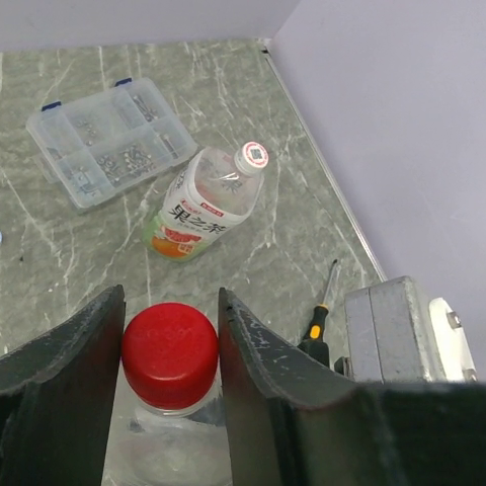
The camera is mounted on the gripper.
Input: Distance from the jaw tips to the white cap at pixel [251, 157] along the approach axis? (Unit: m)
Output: around 0.254 m
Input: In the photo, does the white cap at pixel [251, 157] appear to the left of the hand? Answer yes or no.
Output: no
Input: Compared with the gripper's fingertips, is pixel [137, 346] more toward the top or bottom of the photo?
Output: bottom
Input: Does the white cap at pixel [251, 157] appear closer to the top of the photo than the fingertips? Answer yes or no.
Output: yes
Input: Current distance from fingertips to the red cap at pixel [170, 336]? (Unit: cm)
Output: around 1.5 cm
